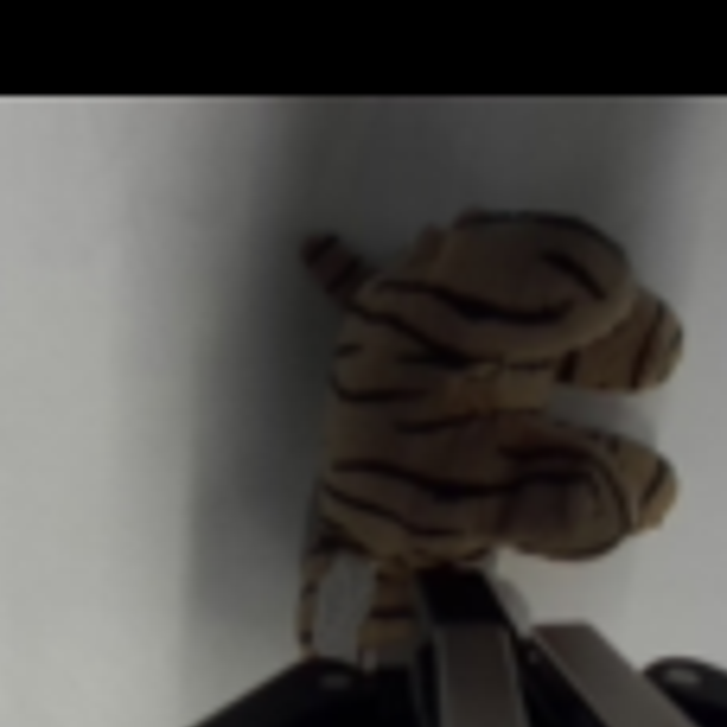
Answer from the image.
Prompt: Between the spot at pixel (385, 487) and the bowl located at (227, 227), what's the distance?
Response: I can't answer that: there isn't a bowl in the photo.

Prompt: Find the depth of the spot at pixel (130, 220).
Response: 8.7 in

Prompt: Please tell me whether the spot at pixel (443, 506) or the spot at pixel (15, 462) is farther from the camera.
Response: the spot at pixel (15, 462)

